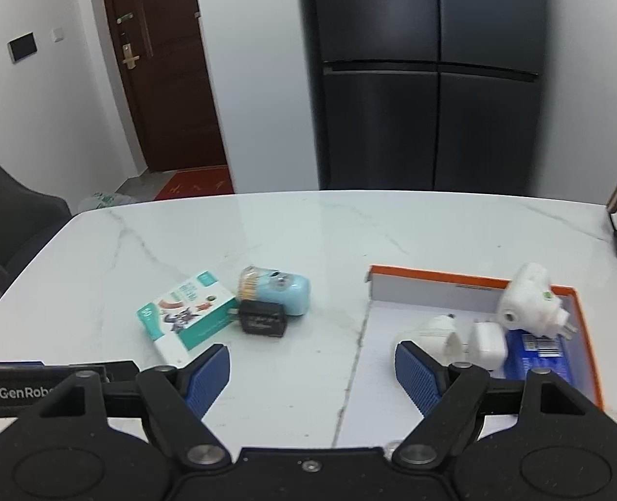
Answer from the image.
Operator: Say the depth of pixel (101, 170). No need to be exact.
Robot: I'd estimate 2.08 m.
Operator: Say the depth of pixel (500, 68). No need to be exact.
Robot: I'd estimate 1.05 m.
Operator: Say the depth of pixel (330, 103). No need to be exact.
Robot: I'd estimate 1.22 m.
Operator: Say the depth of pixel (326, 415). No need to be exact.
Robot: I'd estimate 0.30 m.
